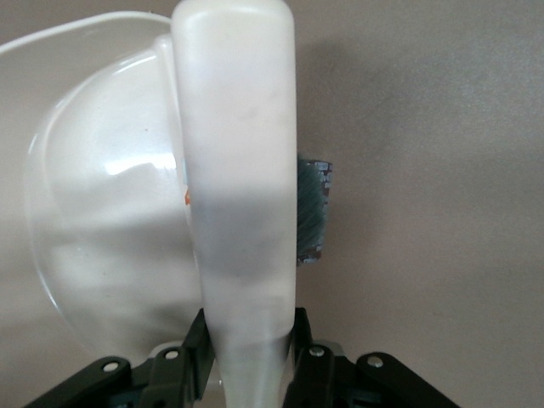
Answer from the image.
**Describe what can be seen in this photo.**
A smooth white handle-like object stands upright in the middle, between the black jaws of a gripper at the bottom. To its left is a shiny, white, curved item, and a dark green object with a patterned edge is partly hidden behind it on the right. The background is a plain grey-beige surface.

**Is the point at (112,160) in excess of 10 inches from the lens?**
nope

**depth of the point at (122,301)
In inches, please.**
about 7.7 inches

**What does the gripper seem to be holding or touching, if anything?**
It seems to be holding a smooth white handle-like object between its black jaws.

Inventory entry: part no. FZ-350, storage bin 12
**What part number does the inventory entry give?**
The part number is FZ-350.

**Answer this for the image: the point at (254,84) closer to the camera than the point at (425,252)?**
yep

